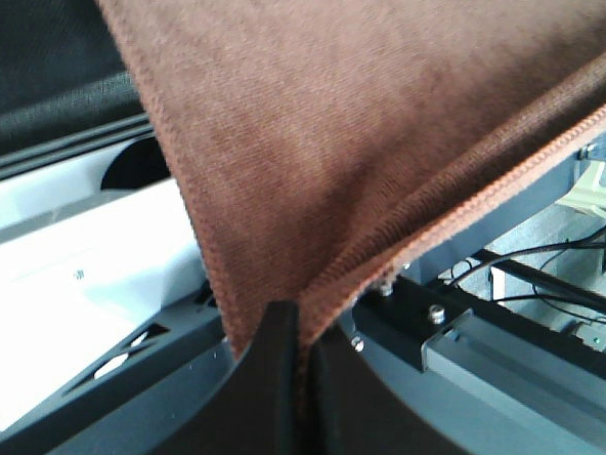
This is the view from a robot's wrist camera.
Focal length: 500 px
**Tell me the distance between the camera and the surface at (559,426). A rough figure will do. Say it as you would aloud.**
Two hundred forty-nine millimetres.

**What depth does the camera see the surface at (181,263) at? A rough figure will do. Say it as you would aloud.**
Five hundred four millimetres.

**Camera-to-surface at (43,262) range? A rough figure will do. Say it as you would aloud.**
Four hundred thirty-one millimetres.

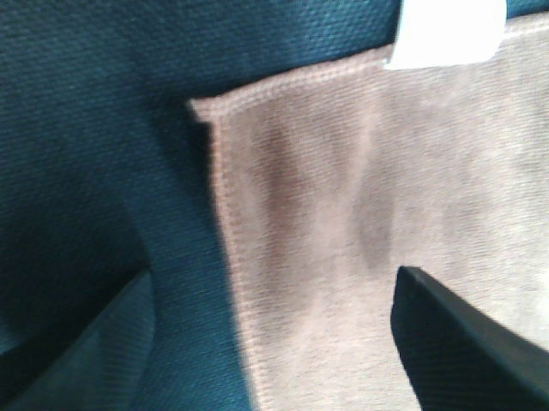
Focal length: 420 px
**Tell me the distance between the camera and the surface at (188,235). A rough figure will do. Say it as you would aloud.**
One hundred fourteen millimetres.

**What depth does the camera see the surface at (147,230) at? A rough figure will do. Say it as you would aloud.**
One hundred ten millimetres.

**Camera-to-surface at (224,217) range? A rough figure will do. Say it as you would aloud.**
One hundred fourteen millimetres.

